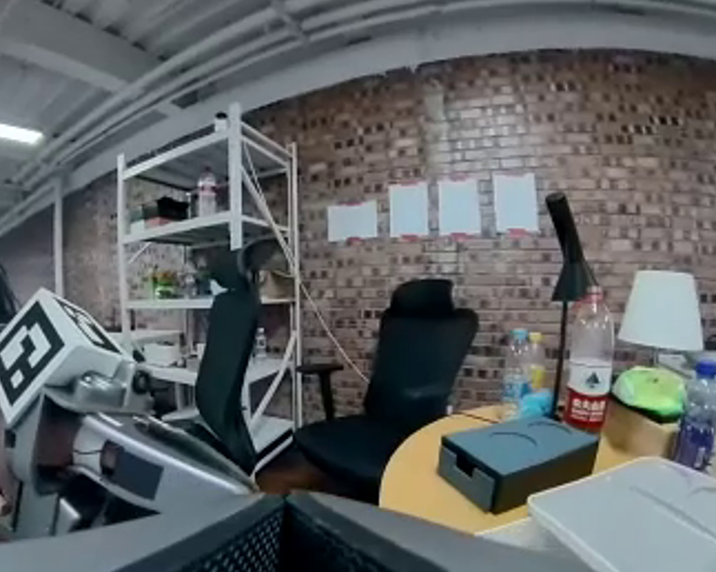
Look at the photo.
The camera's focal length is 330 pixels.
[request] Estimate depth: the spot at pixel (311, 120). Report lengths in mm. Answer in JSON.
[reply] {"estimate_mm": 1945}
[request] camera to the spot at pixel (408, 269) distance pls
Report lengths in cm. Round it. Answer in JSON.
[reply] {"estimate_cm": 181}
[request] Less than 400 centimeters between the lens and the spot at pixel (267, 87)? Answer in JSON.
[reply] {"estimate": true}
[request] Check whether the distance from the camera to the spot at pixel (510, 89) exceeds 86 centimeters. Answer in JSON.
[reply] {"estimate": true}
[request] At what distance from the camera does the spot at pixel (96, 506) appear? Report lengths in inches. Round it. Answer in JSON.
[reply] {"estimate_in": 5}
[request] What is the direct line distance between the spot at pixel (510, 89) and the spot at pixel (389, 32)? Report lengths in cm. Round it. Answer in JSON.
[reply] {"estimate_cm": 77}
